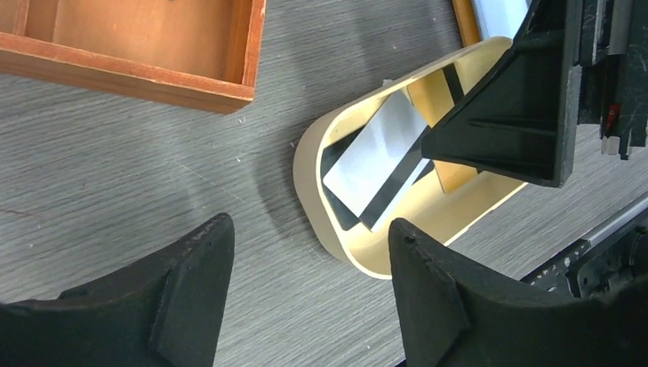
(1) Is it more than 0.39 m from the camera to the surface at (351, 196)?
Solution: Nope
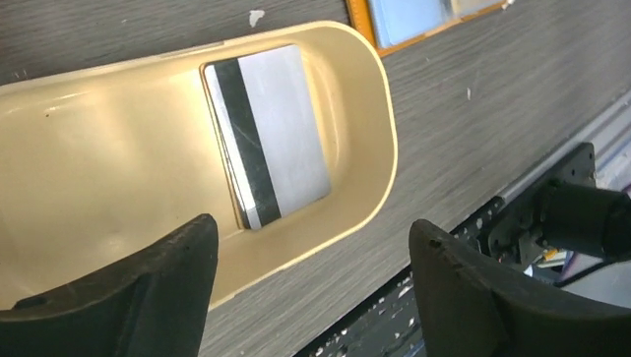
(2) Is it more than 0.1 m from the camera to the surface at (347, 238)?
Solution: Yep
